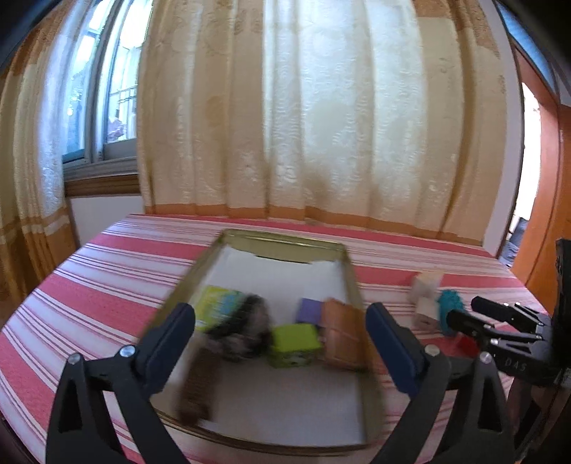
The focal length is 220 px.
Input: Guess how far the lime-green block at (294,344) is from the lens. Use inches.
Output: The distance from the camera to the lime-green block at (294,344) is 6.9 inches.
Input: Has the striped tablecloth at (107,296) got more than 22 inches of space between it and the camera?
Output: No.
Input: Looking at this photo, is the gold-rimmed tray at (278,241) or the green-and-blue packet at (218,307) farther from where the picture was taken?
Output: Checking the gold-rimmed tray at (278,241) against the green-and-blue packet at (218,307), the farther from the camera turns out to be the gold-rimmed tray.
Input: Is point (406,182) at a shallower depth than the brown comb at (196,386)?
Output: No.
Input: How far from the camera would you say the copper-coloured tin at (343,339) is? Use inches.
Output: The range from the camera to the copper-coloured tin at (343,339) is 7.3 inches.
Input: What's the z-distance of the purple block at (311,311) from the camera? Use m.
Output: Looking through the camera, the purple block at (311,311) is about 0.233 meters away.
